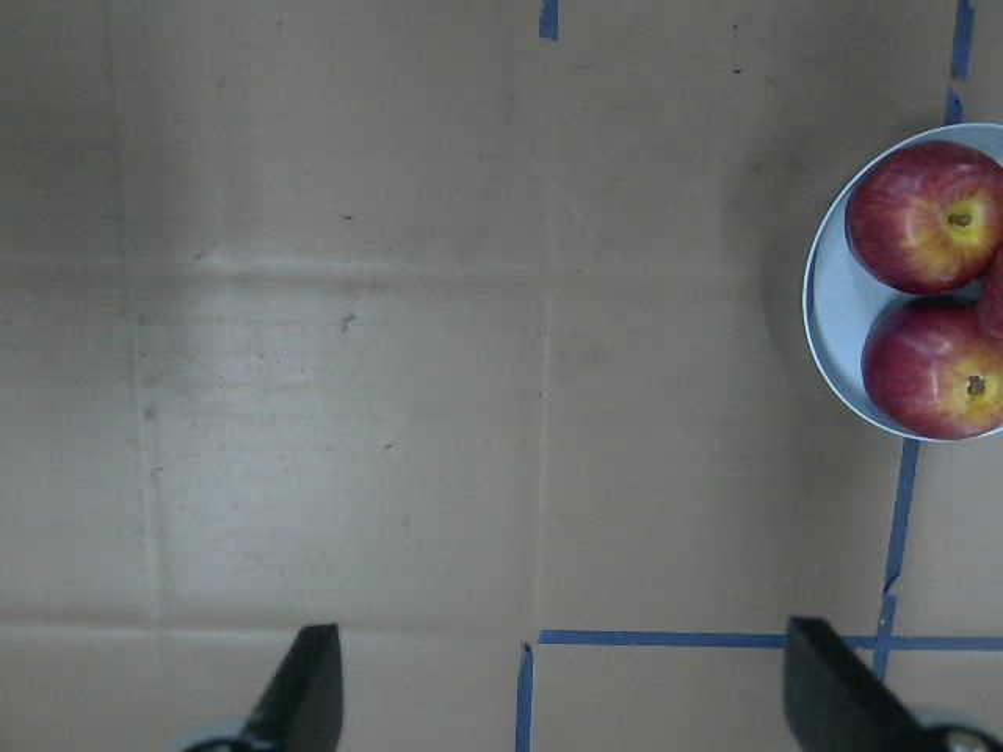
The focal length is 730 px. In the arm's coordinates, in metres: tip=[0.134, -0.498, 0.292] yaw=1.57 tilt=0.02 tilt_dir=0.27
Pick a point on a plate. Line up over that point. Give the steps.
Plate: pixel (832, 314)
Going straight down, the gripper lands at: (524, 412)
Gap right in the picture ≈ 0.185 m
Gap up in the picture ≈ 0.057 m
Picture right, in the arm's axes = (cos(yaw), sin(yaw)) = (cos(1.57), sin(1.57)) = (0.001, 1.000)
Picture up, in the arm's axes = (-sin(yaw), cos(yaw)) = (-1.000, 0.001)
Move = gap right × picture right + gap up × picture up = 0.185 × (0.001, 1.000) + 0.057 × (-1.000, 0.001) = (-0.057, 0.185) m
New position = tip + move = (0.134, -0.498) + (-0.057, 0.185) = (0.077, -0.313) m
Distance to move = √((-0.057)² + 0.185²) = 0.194 m
Lined up before the move (within 0.02 m)? 0.194 ≥ 0.02, so no
